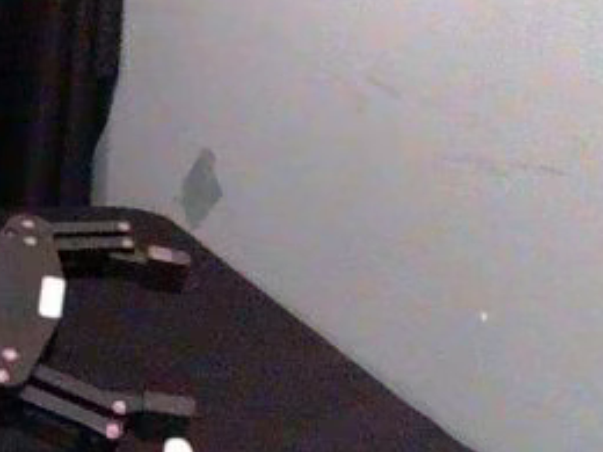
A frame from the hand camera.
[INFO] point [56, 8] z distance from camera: 90.2 cm
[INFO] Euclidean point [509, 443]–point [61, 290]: 30.3 cm
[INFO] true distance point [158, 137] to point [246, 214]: 17.6 cm
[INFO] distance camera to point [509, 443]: 54.0 cm
